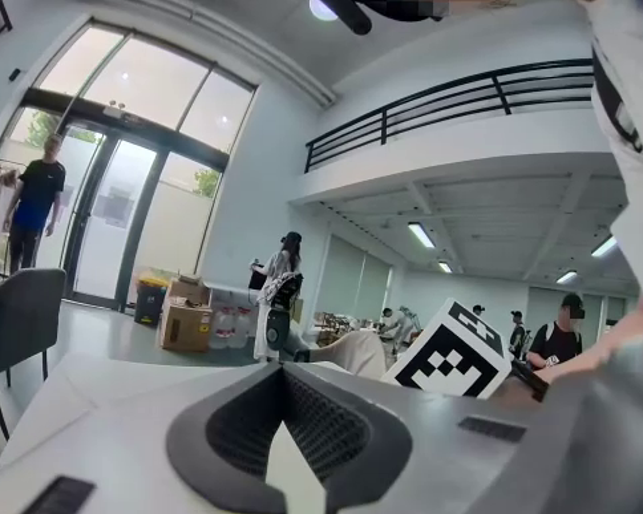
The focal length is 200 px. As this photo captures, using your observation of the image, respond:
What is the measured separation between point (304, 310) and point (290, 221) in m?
1.77

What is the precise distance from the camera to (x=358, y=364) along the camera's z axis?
1116 millimetres

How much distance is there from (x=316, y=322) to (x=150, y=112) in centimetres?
486.6

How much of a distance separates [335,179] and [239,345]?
8.706 ft

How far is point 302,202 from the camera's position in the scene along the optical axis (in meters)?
3.44

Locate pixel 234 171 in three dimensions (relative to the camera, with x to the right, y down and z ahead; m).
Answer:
(-1.303, -1.345, 2.794)

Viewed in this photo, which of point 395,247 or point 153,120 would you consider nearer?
point 153,120

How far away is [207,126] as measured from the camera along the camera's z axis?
8.618ft

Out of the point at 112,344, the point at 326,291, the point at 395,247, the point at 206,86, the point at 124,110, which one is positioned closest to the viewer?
the point at 112,344

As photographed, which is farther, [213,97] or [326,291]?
[326,291]

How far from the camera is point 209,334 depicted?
6.162 feet

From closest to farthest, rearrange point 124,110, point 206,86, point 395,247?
point 124,110 → point 206,86 → point 395,247

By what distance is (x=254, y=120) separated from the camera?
9.755 ft

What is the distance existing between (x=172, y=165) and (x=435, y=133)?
346.3cm

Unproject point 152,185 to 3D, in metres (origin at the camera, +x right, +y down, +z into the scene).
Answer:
(-2.299, -1.052, 2.108)

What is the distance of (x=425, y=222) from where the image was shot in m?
3.65

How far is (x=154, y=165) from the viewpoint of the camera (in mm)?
2103

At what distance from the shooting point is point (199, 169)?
262.8 centimetres

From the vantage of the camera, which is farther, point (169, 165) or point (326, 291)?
point (326, 291)

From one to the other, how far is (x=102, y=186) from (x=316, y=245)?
146.33 inches

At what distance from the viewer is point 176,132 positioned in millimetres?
2256

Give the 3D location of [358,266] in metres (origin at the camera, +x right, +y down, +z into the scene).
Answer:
(0.948, 0.237, 5.251)

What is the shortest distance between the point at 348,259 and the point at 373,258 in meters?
1.19
